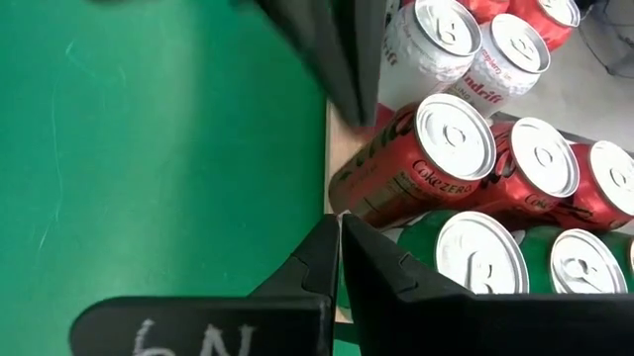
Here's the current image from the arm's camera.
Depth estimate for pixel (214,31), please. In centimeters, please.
35.2 centimeters

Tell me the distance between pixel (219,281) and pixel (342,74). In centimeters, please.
21.0 centimeters

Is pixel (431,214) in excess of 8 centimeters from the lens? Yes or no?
yes

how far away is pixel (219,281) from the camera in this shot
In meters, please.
0.265 meters

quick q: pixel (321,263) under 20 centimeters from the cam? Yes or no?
yes

